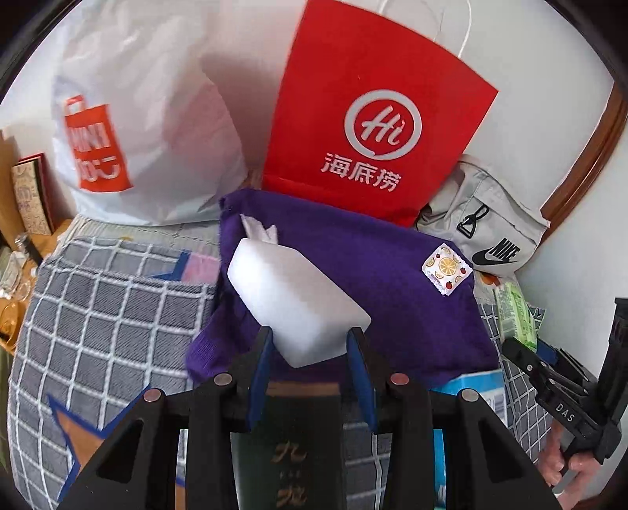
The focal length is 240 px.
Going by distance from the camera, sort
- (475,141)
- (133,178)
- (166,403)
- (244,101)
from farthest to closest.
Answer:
1. (475,141)
2. (244,101)
3. (133,178)
4. (166,403)

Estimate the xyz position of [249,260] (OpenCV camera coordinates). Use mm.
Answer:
(-34, -7, 130)

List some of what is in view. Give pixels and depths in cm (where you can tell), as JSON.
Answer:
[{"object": "green pack", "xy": [514, 314], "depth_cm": 16.5}, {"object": "dark box", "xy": [287, 443], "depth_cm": 12.1}, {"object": "red paper bag", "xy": [373, 118], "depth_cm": 20.6}, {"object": "wooden bedside table", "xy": [34, 263]}, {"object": "small fruit-print sachet", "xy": [446, 272], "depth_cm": 31.8}, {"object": "purple towel", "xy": [377, 283], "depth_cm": 29.1}]

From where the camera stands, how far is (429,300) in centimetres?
30.3

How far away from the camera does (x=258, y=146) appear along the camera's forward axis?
28.0cm

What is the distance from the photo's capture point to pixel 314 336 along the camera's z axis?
0.106m

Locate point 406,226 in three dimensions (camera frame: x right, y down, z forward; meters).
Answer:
(0.144, -0.069, 0.337)

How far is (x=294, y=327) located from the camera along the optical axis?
10.8cm

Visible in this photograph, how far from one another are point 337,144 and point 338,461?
0.940 feet

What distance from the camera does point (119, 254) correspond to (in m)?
0.208

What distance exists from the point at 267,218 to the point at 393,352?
0.209 m

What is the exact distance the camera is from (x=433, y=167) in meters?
0.251

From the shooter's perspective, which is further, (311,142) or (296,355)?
(311,142)

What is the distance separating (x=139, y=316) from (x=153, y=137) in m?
0.161

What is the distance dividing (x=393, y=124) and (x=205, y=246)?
24.5 centimetres

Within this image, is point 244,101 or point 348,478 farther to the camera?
point 244,101

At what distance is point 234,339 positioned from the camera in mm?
191

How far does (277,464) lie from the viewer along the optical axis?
0.365 feet
